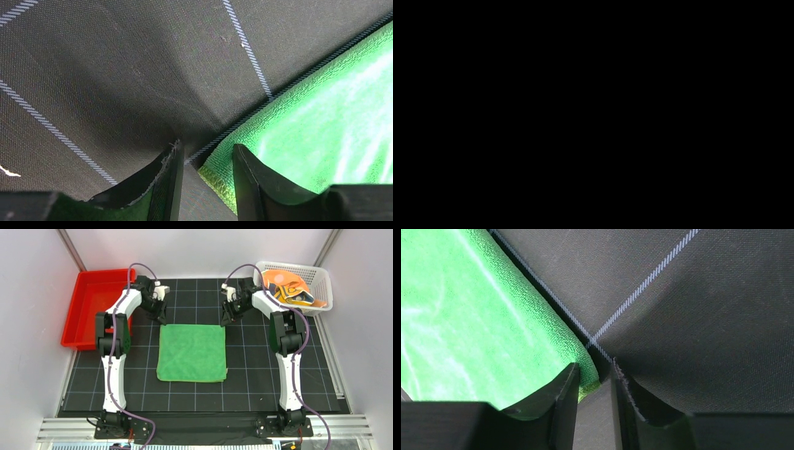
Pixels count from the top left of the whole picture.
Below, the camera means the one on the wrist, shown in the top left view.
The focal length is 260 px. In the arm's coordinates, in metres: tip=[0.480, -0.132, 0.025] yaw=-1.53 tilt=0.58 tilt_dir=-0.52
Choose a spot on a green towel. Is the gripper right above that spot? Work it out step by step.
Green towel: pixel (332, 126)
Going straight down, the gripper lands at: (203, 140)
Gap right in the picture ≈ 0.092 m
Gap up in the picture ≈ -0.004 m
Picture right, in the arm's axes = (cos(yaw), sin(yaw)) = (cos(-1.53), sin(-1.53)) = (0.041, -0.999)
Picture up, in the arm's axes = (-sin(yaw), cos(yaw)) = (0.999, 0.041)
Move = gap right × picture right + gap up × picture up = 0.092 × (0.041, -0.999) + (-0.004) × (0.999, 0.041) = (0.000, -0.092) m
Target = tip + move = (0.480, -0.132) + (0.000, -0.092) = (0.480, -0.224) m
Length of the move = √(0.000² + (-0.092)²) = 0.092 m
Lined up (within 0.02 m)? 0.092 ≥ 0.02, so no
